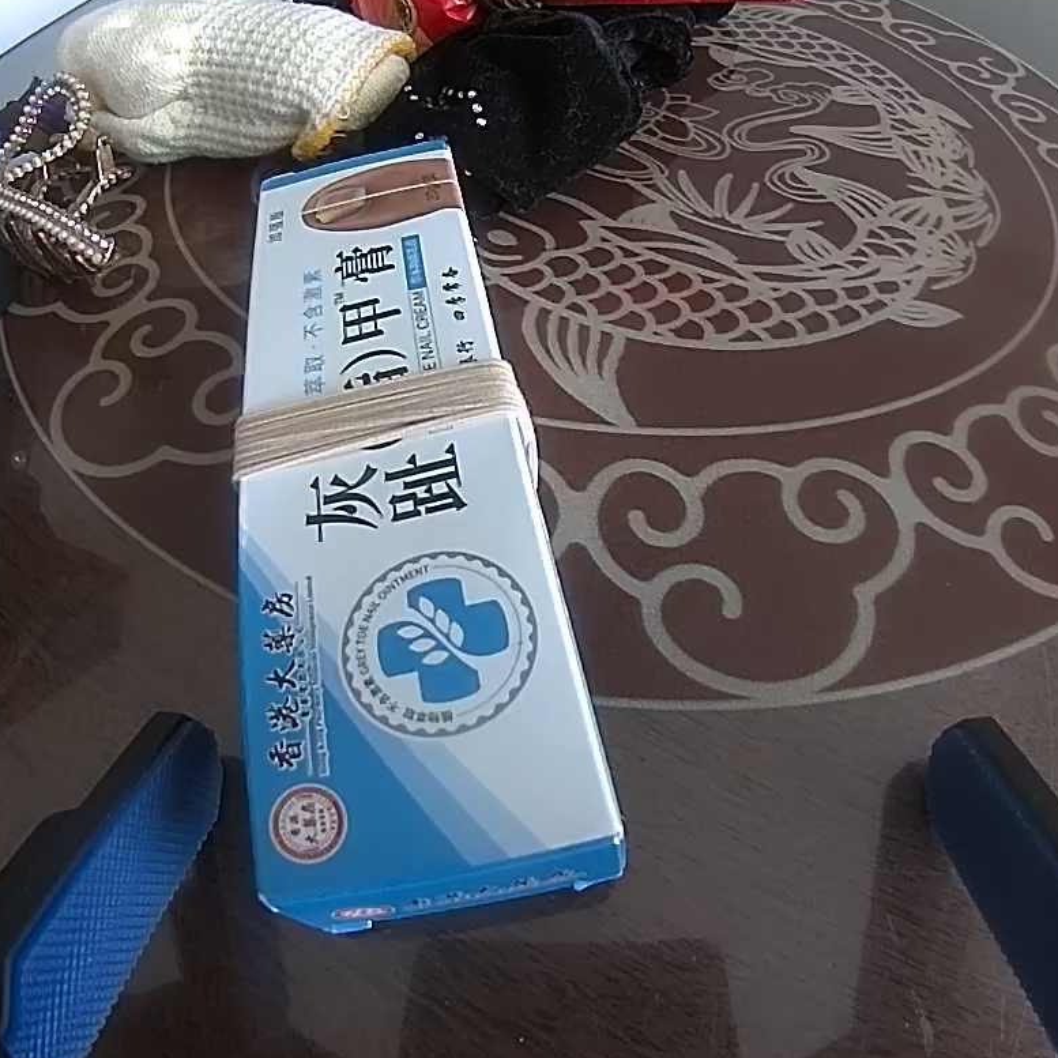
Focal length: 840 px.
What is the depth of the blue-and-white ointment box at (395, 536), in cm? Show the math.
True size ~ 4.2 cm
Opposite edges: (235, 566), (541, 510)
Size in the image = sqrt((541 - 235)**2 + (566 - 510)**2) = 311 px
Distance from the camera = focal length * true size / size in the image = 840 * 4.2 / 311 = 11.3 cm
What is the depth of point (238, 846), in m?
0.11
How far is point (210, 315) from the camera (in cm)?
17.1
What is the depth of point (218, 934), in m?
0.10
